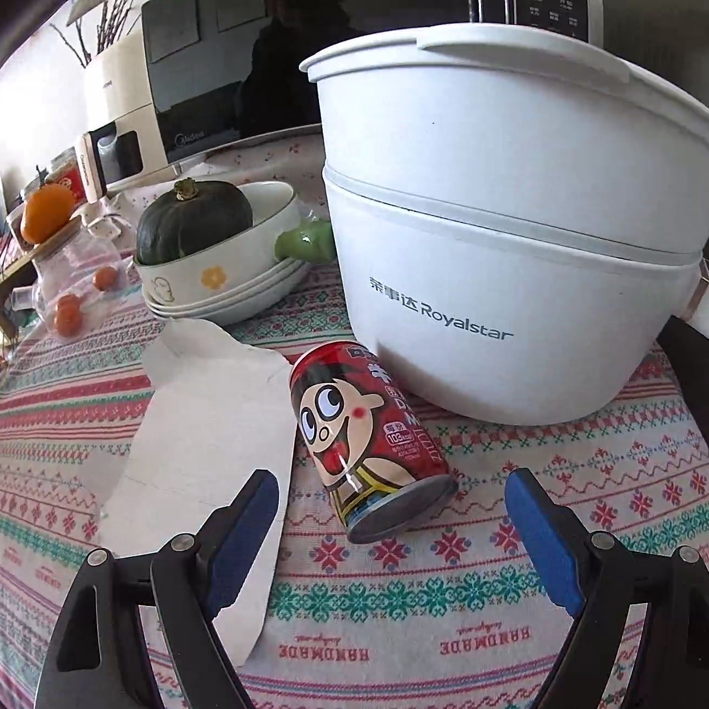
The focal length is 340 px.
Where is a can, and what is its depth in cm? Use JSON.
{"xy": [368, 436], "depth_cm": 12.3}
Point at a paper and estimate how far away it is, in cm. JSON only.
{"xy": [199, 436], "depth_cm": 17.7}
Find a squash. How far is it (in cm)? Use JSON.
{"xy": [193, 217], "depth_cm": 18.6}
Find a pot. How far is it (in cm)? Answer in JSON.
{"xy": [499, 262], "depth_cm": 10.0}
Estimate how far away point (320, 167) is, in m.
0.30
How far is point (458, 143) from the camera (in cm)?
7.5
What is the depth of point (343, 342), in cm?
16.1
